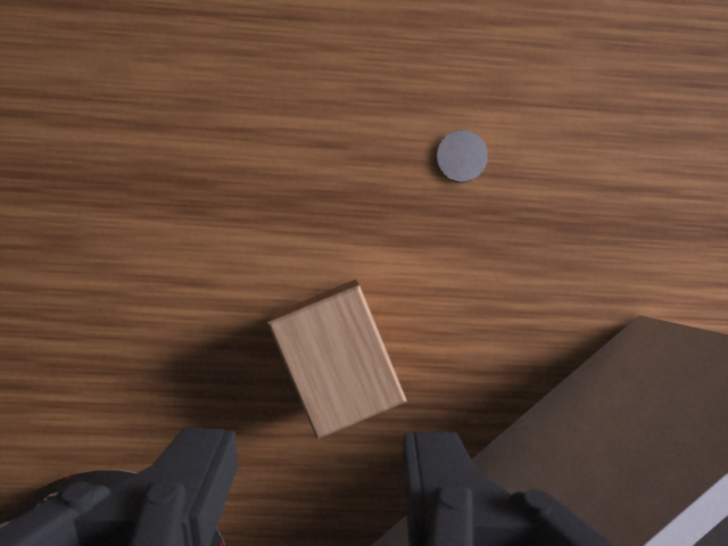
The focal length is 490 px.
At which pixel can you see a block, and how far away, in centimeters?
(336, 358), 14.1 centimeters

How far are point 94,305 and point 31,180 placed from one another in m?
0.047

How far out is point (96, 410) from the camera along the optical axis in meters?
0.168

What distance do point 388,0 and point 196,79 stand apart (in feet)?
0.233

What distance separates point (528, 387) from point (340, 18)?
145mm

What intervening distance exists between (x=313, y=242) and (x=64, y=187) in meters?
0.086

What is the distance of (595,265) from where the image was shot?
0.575 ft

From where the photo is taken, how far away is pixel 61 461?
0.169 metres

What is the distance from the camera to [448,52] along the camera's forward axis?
169mm

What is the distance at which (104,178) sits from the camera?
0.541 ft

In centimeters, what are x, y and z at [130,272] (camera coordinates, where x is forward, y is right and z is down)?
(16.7, -8.0, 0.0)

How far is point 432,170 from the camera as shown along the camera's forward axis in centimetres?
17.0

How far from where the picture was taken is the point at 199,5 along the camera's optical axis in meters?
0.164

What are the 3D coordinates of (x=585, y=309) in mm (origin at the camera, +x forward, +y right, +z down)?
(176, 80, 13)

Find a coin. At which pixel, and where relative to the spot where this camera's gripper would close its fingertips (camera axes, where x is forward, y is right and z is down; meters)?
(462, 156), offset (0.058, 0.044, -0.080)

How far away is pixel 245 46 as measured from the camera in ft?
0.542
